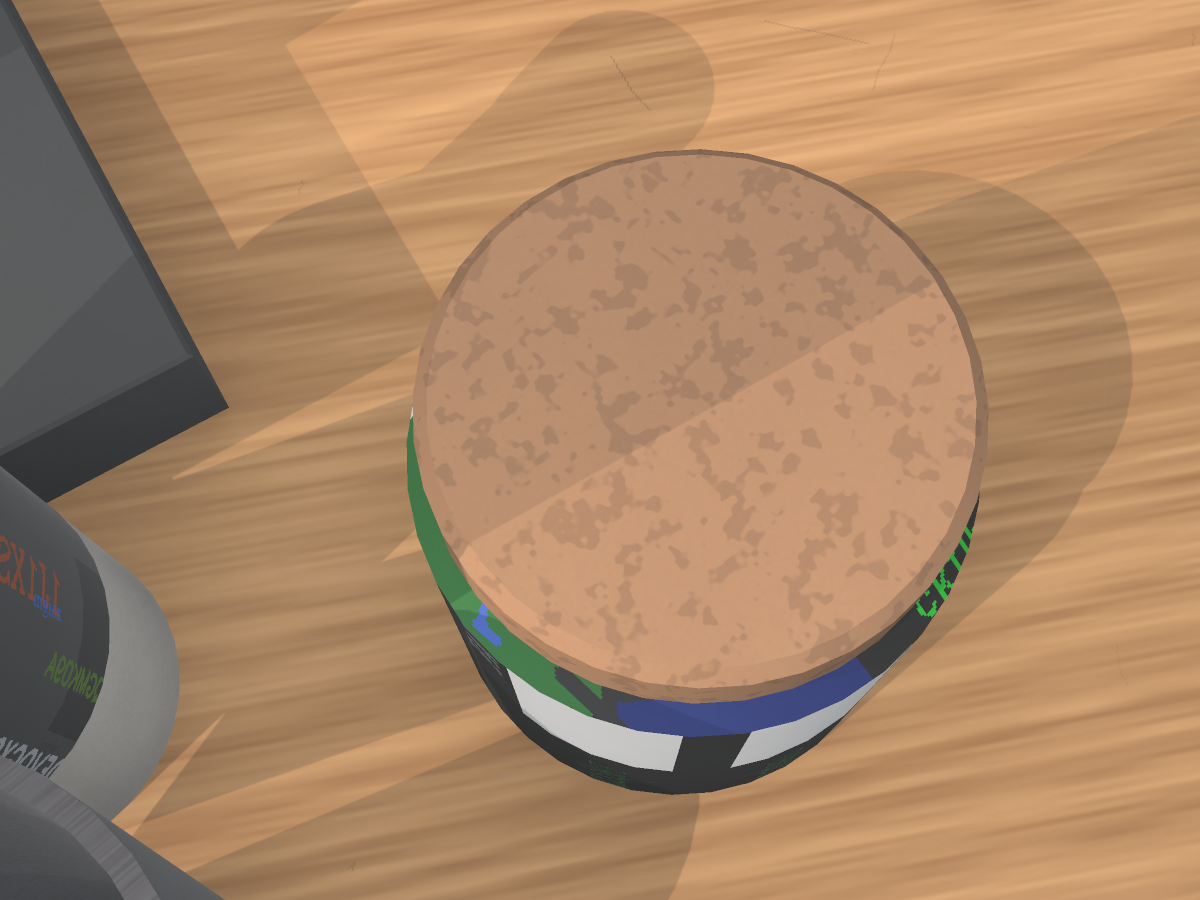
Estimate the distance that separates the point at [534, 373] and the jar located at [693, 462]. Answer in inches. Answer: roughly 0.9 inches
Please report the distance between the lens and the jar located at [693, 462]. Answer in inches. Answer: roughly 7.2 inches
Work out how far the point at [223, 565] is from the point at [498, 418]. Answer in inches. Answer: roughly 4.5 inches
Farther one, the point at [223, 565] or the point at [651, 229]? Answer: the point at [223, 565]
Please give distance of the point at [790, 732] from the point at [548, 86]. Answer in inches. Answer: roughly 6.4 inches
Which is closest to the camera between the point at [88, 823] and the point at [790, 732]? Answer: the point at [88, 823]
Calculate the distance from the point at [88, 823] to the point at [651, 229]. Answer in inches. Answer: roughly 3.9 inches
